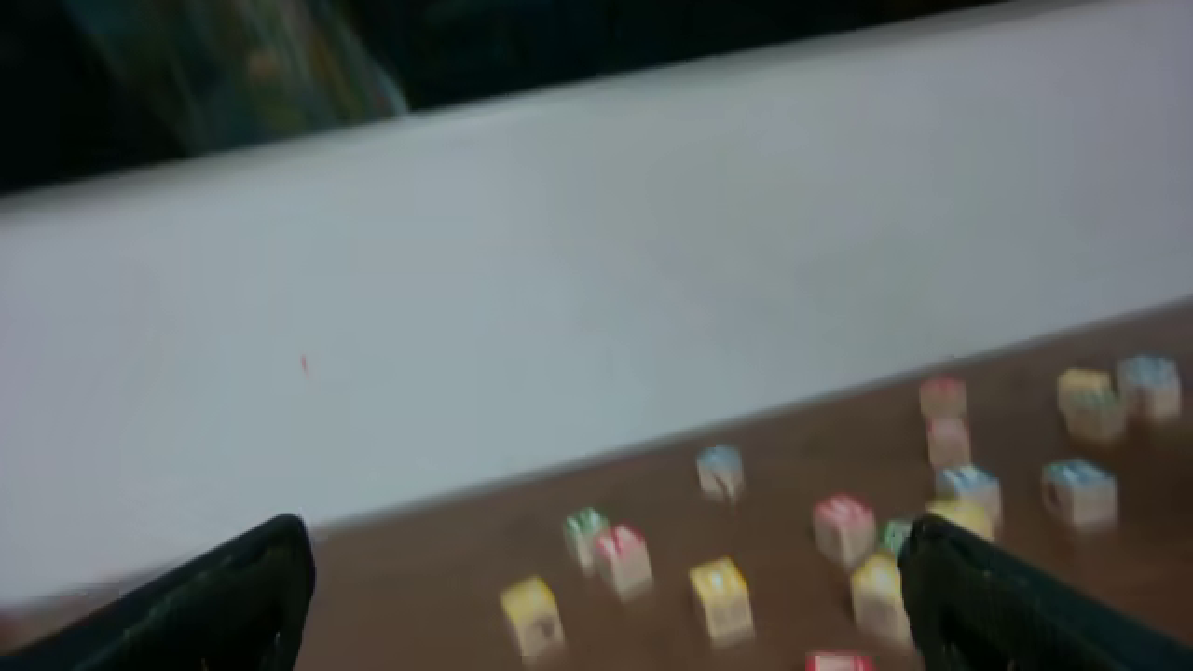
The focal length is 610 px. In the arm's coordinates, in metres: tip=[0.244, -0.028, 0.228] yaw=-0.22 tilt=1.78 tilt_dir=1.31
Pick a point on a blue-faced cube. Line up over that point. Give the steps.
Blue-faced cube: at (1078, 485)
Going straight down, the gripper lands: below the image
Error right in the image ≈ 0.290 m
Error up in the image ≈ 0.284 m
Image right, in the arm's axes = (cos(yaw), sin(yaw)) = (cos(-0.22), sin(-0.22)) = (0.976, -0.218)
Image up, in the arm's axes = (-sin(yaw), cos(yaw)) = (0.218, 0.976)
Move = error right × image right + error up × image up = 0.290 × (0.976, -0.218) + 0.284 × (0.218, 0.976) = (0.345, 0.214) m
Goal = tip + move = (0.244, -0.028) + (0.345, 0.214) = (0.589, 0.186) m
Distance to move = √(0.345² + 0.214²) = 0.406 m
Lined up before the move (within 0.02 m)? 0.406 ≥ 0.02, so no
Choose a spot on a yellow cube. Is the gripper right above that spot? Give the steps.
Yellow cube: at (528, 599)
Going straight down, the gripper lands: below the image
Error right in the image ≈ -0.088 m
Error up in the image ≈ 0.268 m
Image right, in the arm's axes = (cos(yaw), sin(yaw)) = (cos(-0.22), sin(-0.22)) = (0.976, -0.218)
Image up, in the arm's axes = (-sin(yaw), cos(yaw)) = (0.218, 0.976)
Move = error right × image right + error up × image up = -0.088 × (0.976, -0.218) + 0.268 × (0.218, 0.976) = (-0.027, 0.281) m
Goal = tip + move = (0.244, -0.028) + (-0.027, 0.281) = (0.217, 0.253) m
Distance to move = √((-0.027)² + 0.281²) = 0.282 m
Lined up (within 0.02 m)? 0.282 ≥ 0.02, so no
